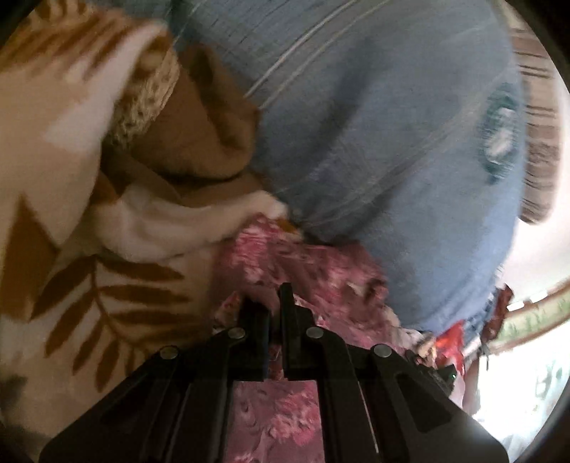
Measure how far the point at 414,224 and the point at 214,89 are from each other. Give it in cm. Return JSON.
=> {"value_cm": 26.1}
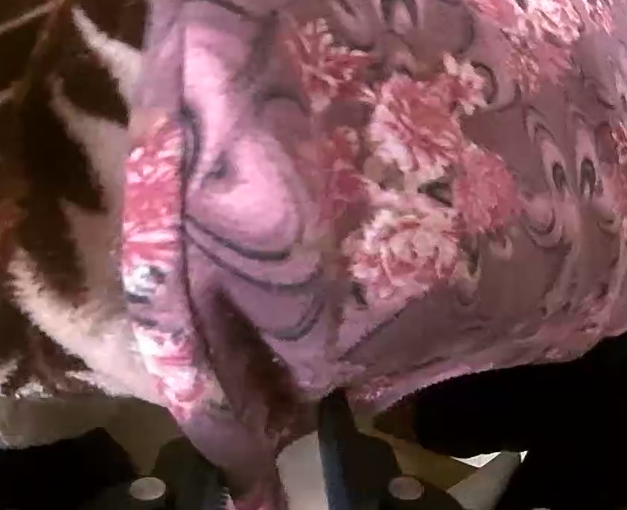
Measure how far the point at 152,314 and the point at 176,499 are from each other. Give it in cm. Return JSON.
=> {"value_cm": 3.5}
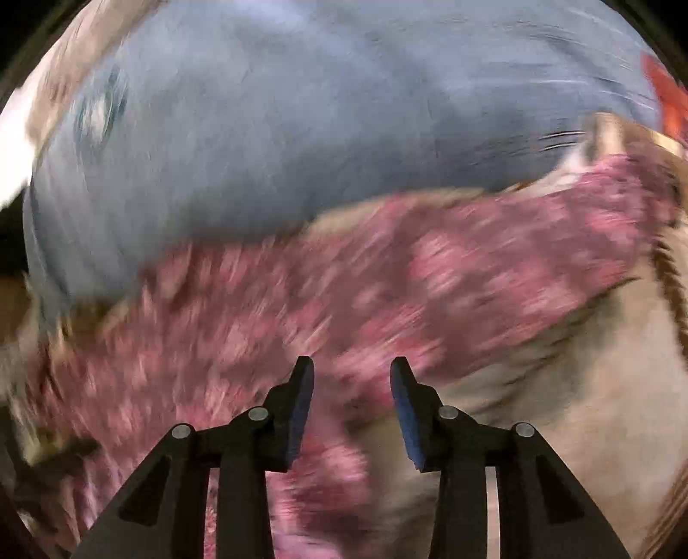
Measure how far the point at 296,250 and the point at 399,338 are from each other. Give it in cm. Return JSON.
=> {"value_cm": 15.3}
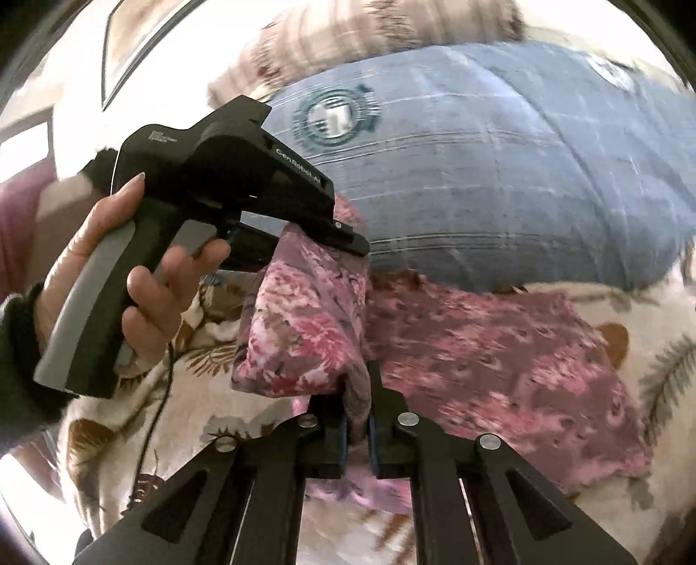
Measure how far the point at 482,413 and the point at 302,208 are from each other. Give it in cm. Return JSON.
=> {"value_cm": 19.8}
